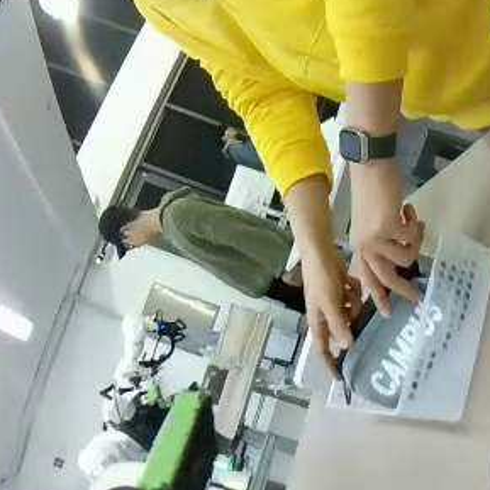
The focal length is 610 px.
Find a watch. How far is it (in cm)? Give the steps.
Pixel: (358, 146)
Edges: (339, 144), (395, 144)
Size in pixels = 395 - 339 = 56 px
True size: about 6.2 cm
Distance = focal length * true size / size in pixels = 610 * 6.2 / 56 = 67.5 cm
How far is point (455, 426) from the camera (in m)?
0.604
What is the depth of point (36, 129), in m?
3.737
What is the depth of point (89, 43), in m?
5.526
